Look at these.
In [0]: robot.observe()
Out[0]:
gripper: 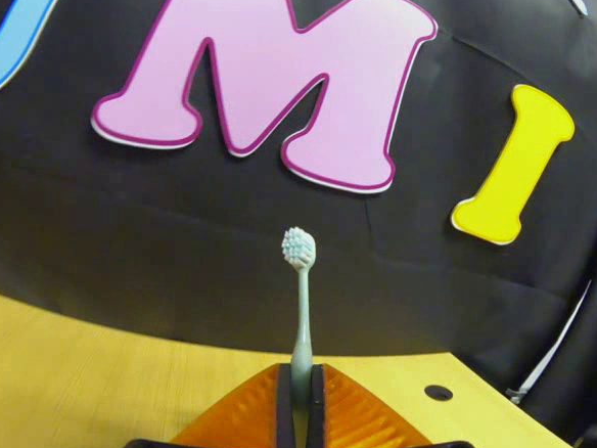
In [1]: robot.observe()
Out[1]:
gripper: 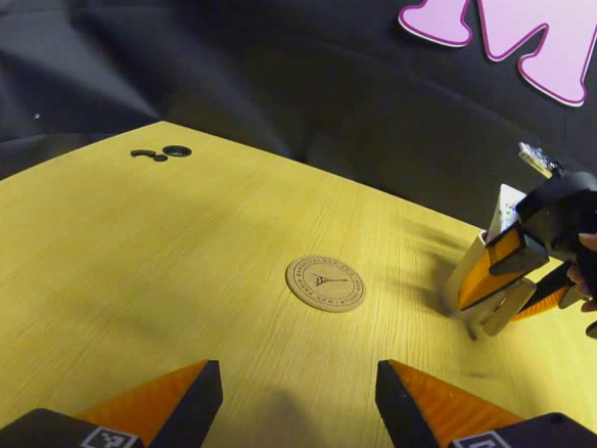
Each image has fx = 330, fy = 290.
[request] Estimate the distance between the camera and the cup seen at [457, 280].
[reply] 33.9cm
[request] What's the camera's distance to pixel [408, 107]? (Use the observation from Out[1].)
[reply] 49.1cm
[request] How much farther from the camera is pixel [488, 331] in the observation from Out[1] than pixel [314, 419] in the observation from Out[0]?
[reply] 21.7cm
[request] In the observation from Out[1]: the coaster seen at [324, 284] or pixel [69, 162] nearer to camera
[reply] the coaster seen at [324, 284]
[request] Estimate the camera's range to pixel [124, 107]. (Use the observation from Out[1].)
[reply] 58.1cm
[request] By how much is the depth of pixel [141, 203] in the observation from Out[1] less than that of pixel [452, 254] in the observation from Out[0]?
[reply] 10.3cm
